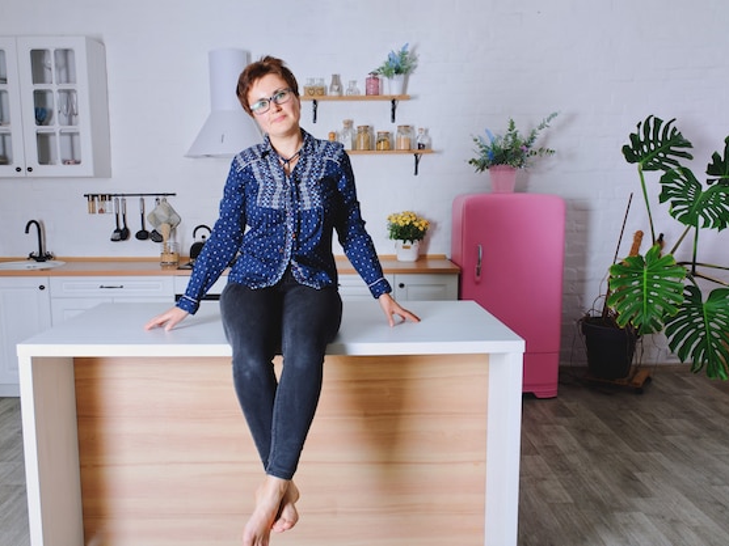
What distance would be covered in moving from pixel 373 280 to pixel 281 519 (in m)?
0.74

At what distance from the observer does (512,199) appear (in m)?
3.58

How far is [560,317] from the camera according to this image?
3.85 metres

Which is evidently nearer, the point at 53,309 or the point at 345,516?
the point at 345,516

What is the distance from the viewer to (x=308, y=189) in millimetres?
1882

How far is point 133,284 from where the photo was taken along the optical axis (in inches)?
142

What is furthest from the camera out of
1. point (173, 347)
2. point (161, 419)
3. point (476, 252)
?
point (476, 252)

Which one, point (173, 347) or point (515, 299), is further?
point (515, 299)

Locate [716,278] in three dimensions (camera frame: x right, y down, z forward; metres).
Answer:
(2.28, 0.03, 4.25)

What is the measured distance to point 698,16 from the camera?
3979mm

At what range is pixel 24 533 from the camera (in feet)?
7.26

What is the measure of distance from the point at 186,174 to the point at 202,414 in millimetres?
2441

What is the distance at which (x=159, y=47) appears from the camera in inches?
155

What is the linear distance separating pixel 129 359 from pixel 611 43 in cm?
344

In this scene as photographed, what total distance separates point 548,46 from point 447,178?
0.99 metres

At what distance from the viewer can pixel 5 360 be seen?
3.63 meters

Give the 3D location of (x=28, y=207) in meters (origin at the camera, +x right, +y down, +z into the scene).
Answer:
(-2.09, -0.41, 4.04)

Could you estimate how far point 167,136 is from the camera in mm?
4026

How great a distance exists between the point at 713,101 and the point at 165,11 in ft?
11.1

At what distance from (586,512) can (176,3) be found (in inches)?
138

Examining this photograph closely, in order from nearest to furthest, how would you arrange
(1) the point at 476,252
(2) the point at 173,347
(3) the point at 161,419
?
1. (2) the point at 173,347
2. (3) the point at 161,419
3. (1) the point at 476,252

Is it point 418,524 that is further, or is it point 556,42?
point 556,42

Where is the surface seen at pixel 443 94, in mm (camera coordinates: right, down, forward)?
(484, -1088, 3998)
